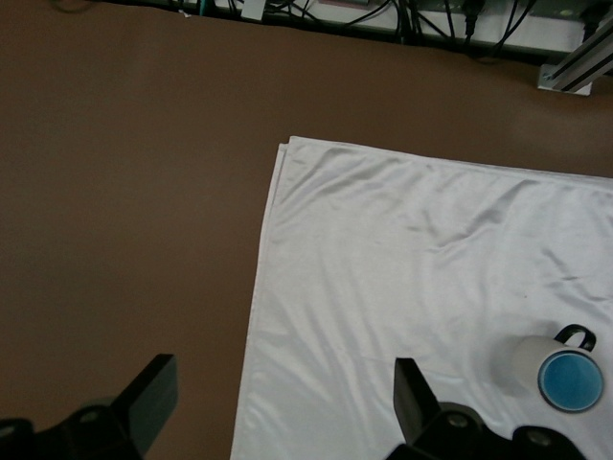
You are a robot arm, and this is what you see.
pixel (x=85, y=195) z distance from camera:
68 cm.
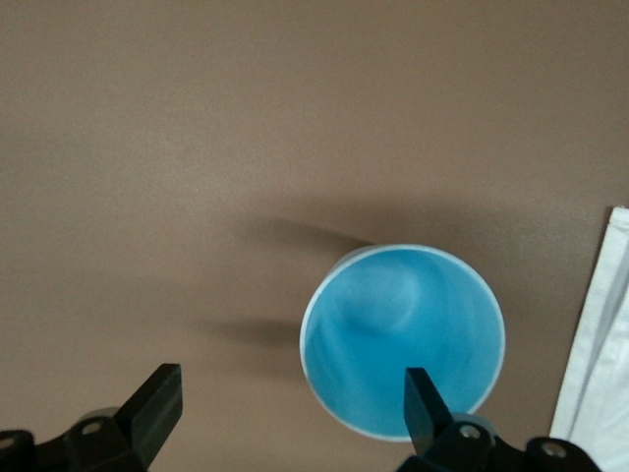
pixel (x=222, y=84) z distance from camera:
22 cm.
